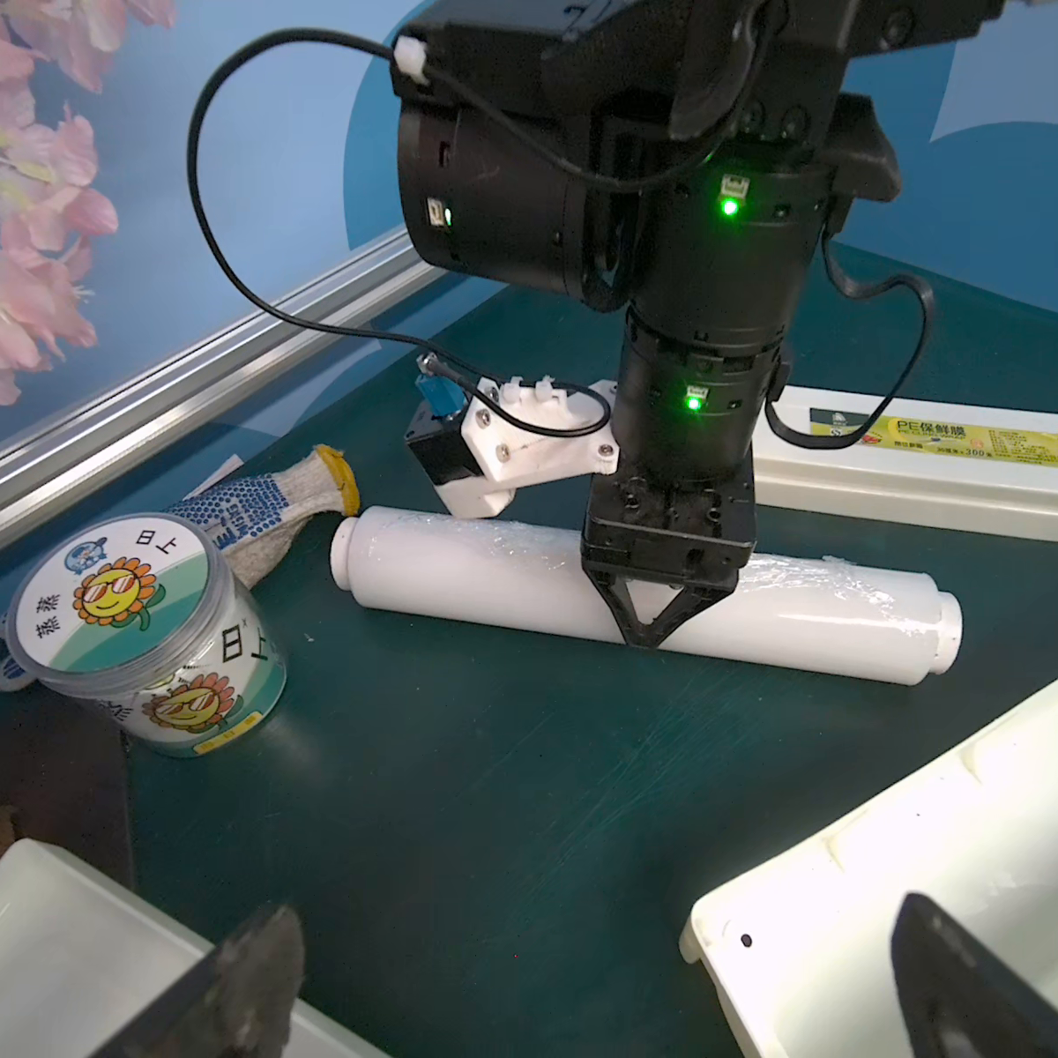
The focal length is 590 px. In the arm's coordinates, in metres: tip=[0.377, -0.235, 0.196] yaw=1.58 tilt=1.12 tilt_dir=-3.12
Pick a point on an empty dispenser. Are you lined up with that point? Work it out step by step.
Empty dispenser: pixel (1039, 823)
Going straight down, the gripper lands at: (605, 995)
Gap right in the picture ≈ 0.203 m
Gap up in the picture ≈ 0.060 m
Picture right, in the arm's axes = (cos(yaw), sin(yaw)) = (cos(1.58), sin(1.58)) = (-0.009, 1.000)
Picture up, in the arm's axes = (-sin(yaw), cos(yaw)) = (-1.000, -0.009)
Move = gap right × picture right + gap up × picture up = 0.203 × (-0.009, 1.000) + 0.060 × (-1.000, -0.009) = (-0.062, 0.202) m
New position = tip + move = (0.377, -0.235) + (-0.062, 0.202) = (0.315, -0.033) m
Distance to move = √((-0.062)² + 0.202²) = 0.211 m
Lined up (within 0.02 m)? 0.211 ≥ 0.02, so no
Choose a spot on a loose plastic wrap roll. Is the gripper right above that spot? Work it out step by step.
Loose plastic wrap roll: pixel (472, 572)
Going straight down, the gripper lands at: (605, 995)
Gap right in the picture ≈ -0.065 m
Gap up in the picture ≈ 0.165 m
Picture right, in the arm's axes = (cos(yaw), sin(yaw)) = (cos(1.58), sin(1.58)) = (-0.009, 1.000)
Picture up, in the arm's axes = (-sin(yaw), cos(yaw)) = (-1.000, -0.009)
Move = gap right × picture right + gap up × picture up = -0.065 × (-0.009, 1.000) + 0.165 × (-1.000, -0.009) = (-0.164, -0.066) m
New position = tip + move = (0.377, -0.235) + (-0.164, -0.066) = (0.213, -0.301) m
Distance to move = √((-0.164)² + (-0.066)²) = 0.177 m
Lined up (within 0.02 m)? 0.177 ≥ 0.02, so no
